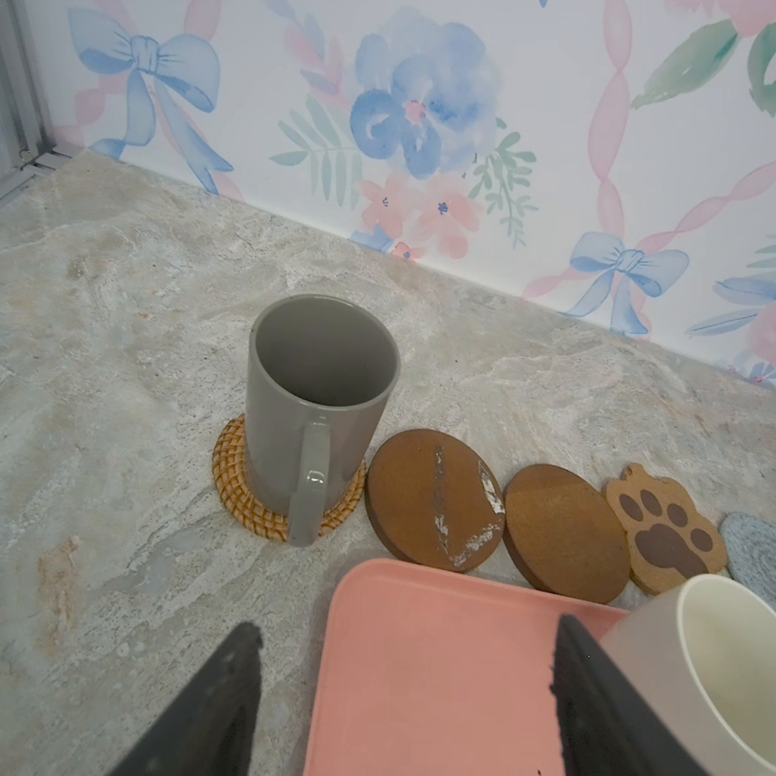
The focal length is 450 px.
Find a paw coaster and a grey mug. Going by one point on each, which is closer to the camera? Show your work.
Paw coaster: pixel (677, 545), depth ~ 38.4 cm
Grey mug: pixel (324, 363), depth ~ 28.6 cm
Depths: 28.6 < 38.4
Closer to the camera: grey mug
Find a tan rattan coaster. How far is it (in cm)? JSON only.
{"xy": [266, 523], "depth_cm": 28.9}
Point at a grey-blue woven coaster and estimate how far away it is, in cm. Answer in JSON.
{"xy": [769, 565], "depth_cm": 40.5}
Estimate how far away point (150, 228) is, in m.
0.43
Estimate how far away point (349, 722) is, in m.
0.24
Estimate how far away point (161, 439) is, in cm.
30.7
